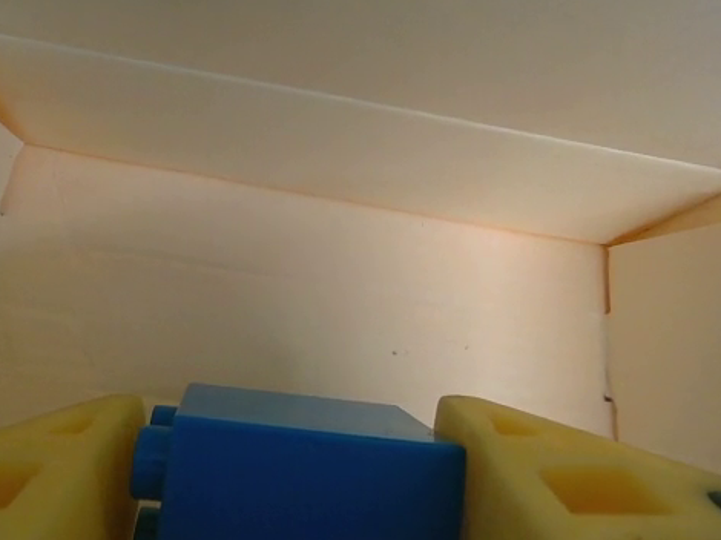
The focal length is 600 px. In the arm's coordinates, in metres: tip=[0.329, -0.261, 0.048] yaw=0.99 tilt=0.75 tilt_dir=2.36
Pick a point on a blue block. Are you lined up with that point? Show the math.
Blue block: pixel (286, 485)
Going straight down, the gripper lands at: (288, 427)
Offset right in the picture ≈ -0.004 m
Offset up in the picture ≈ -0.005 m
Picture right, in the arm's axes = (cos(yaw), sin(yaw)) = (cos(0.99), sin(0.99)) = (0.549, 0.836)
Picture up, in the arm's axes = (-sin(yaw), cos(yaw)) = (-0.836, 0.549)
Move = offset right × picture right + offset up × picture up = -0.004 × (0.549, 0.836) + (-0.005) × (-0.836, 0.549) = (0.002, -0.006) m
New position = tip + move = (0.329, -0.261) + (0.002, -0.006) = (0.331, -0.267) m
Length of the move = √(0.002² + (-0.006)²) = 0.006 m
Lined up (within 0.02 m)? 0.006 < 0.02, so yes
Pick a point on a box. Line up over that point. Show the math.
Box: pixel (344, 120)
Going straight down, the gripper lands at: (288, 427)
Offset right in the picture ≈ 0.009 m
Offset up in the picture ≈ 0.052 m
Picture right, in the arm's axes = (cos(yaw), sin(yaw)) = (cos(0.99), sin(0.99)) = (0.549, 0.836)
Picture up, in the arm's axes = (-sin(yaw), cos(yaw)) = (-0.836, 0.549)
Move = offset right × picture right + offset up × picture up = 0.009 × (0.549, 0.836) + 0.052 × (-0.836, 0.549) = (-0.039, 0.036) m
New position = tip + move = (0.329, -0.261) + (-0.039, 0.036) = (0.290, -0.225) m
Length of the move = √((-0.039)² + 0.036²) = 0.053 m
Lined up before moving (within 0.02 m)? 0.053 ≥ 0.02, so no
